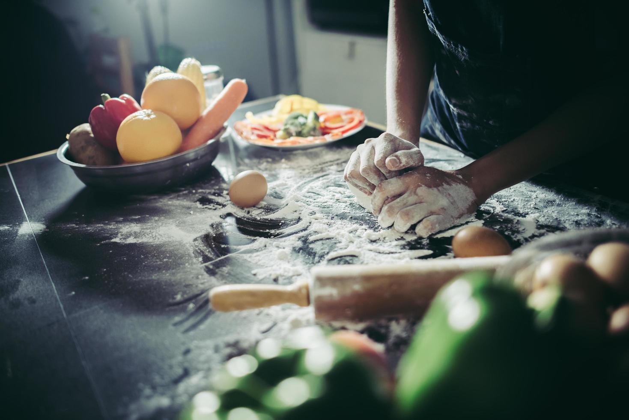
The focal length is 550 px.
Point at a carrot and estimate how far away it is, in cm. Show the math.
Position in the image: (216, 115)
Endpoints: (183, 151), (245, 81)
Size in the image = √((245 - 183)² + (151 - 81)²) = 94 px
True size ≈ 14.1 cm
Distance from the camera = focal length × true size / size in the image = 550 × 14.1 / 94 = 82.5 cm
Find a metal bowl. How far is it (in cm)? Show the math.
Position in the image: (146, 169)
Endpoints: (78, 177), (213, 160)
Size in the image = √((213 - 78)² + (177 - 160)²) = 136 px
True size ≈ 19.0 cm
Distance from the camera = focal length × true size / size in the image = 550 × 19.0 / 136 = 76.8 cm
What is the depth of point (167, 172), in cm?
78.0
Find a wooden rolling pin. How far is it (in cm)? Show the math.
Position in the image: (358, 288)
Endpoints: (212, 303), (506, 261)
Size in the image = √((506 - 212)² + (303 - 261)²) = 297 px
True size ≈ 28.1 cm
Distance from the camera = focal length × true size / size in the image = 550 × 28.1 / 297 = 52.0 cm
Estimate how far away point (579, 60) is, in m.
0.699
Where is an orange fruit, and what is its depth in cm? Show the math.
Position in the image: (147, 136)
Endpoints: (116, 142), (180, 130)
Size in the image = √((180 - 116)² + (142 - 130)²) = 65 px
True size ≈ 8.9 cm
Distance from the camera = focal length × true size / size in the image = 550 × 8.9 / 65 = 75.3 cm
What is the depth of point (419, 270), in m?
0.522
